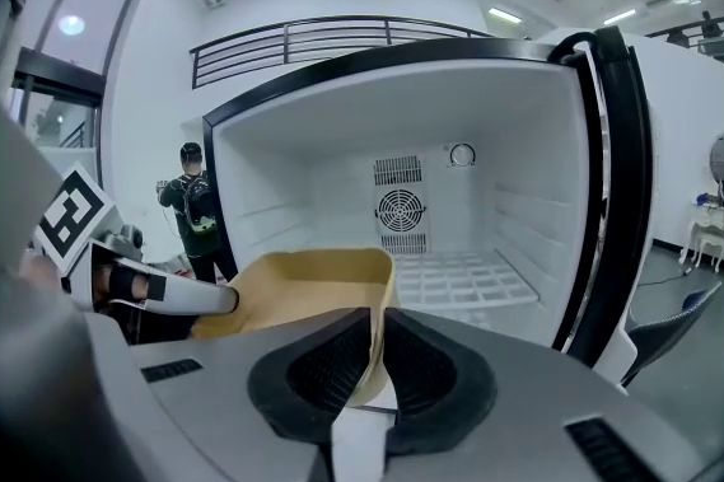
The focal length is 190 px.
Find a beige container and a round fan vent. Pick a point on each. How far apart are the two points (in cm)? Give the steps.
Beige container: at (283, 288), depth ≈ 18.3 cm
Round fan vent: at (398, 209), depth ≈ 35.2 cm
Difference across the image ≈ 16.3 cm
Depth difference = 35.2 − 18.3 = 16.9 cm
Total distance = √(difference across the image² + depth difference²) = √(16.3² + 16.9²) = 23.5 cm
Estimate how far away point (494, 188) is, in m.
0.304
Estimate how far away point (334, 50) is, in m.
2.198
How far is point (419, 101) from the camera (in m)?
0.181
